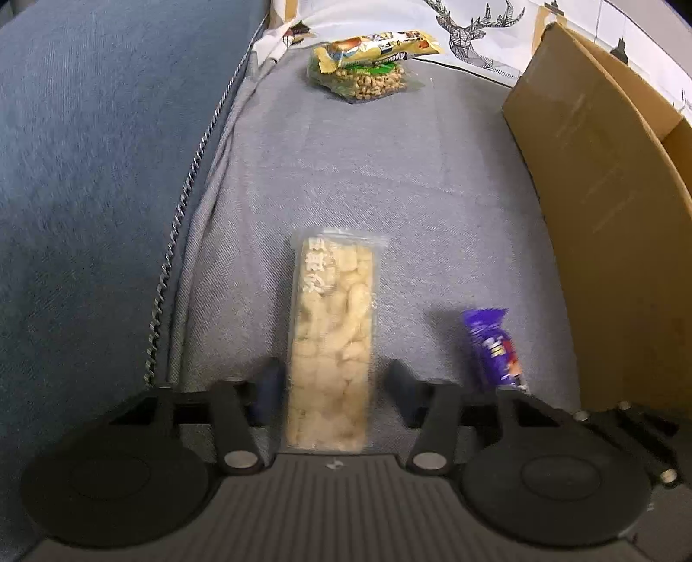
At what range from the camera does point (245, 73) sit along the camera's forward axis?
0.239 metres

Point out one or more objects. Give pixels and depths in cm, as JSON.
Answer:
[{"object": "grey cushion", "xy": [389, 182], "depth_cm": 22.3}, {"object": "yellow-and-green nut packs", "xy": [368, 69], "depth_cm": 23.5}]

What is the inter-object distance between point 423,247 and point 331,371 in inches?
4.33

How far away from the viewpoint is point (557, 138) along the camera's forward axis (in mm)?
203

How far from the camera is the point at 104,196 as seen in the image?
8.8cm

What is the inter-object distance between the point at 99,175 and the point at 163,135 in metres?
0.054

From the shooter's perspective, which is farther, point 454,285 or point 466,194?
point 466,194

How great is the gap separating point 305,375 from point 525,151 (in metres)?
0.283

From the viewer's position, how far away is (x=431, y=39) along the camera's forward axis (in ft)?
0.747

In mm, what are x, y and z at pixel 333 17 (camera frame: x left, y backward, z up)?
(6, -327, 375)

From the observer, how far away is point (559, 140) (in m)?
0.200

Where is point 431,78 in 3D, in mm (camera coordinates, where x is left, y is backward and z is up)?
(-101, -282, 226)

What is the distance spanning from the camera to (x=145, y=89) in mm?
100

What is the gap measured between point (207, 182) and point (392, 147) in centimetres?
14.3

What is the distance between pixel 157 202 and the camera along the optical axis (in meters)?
0.130

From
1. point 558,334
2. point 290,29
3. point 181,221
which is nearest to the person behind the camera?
point 181,221

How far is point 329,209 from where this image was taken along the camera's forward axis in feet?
0.686

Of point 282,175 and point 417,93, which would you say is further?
point 417,93
